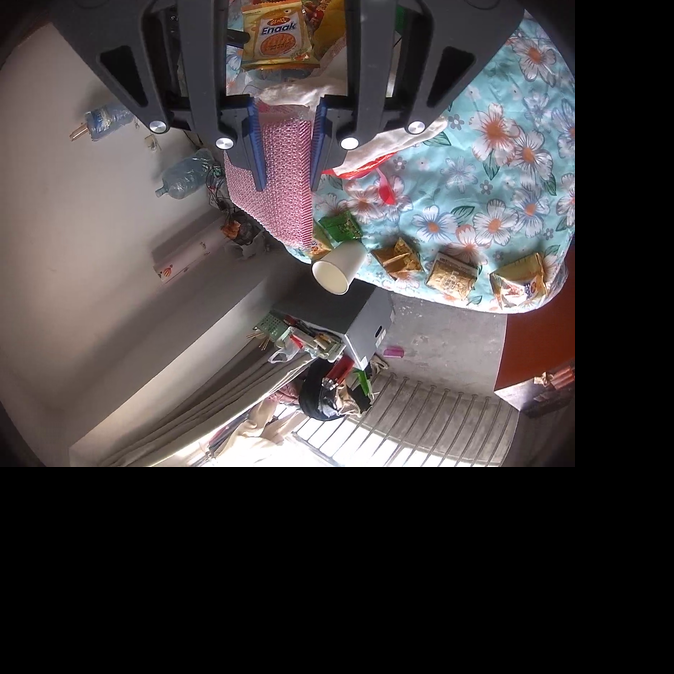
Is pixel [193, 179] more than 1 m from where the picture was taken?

yes

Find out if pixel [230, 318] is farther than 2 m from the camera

no

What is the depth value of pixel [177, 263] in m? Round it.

1.4 m

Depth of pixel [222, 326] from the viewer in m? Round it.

1.2 m

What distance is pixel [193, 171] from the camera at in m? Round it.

1.5 m

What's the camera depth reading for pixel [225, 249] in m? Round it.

1.9 m

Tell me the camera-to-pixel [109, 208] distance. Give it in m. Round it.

1.3 m

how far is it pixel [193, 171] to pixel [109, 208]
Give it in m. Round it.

0.7 m

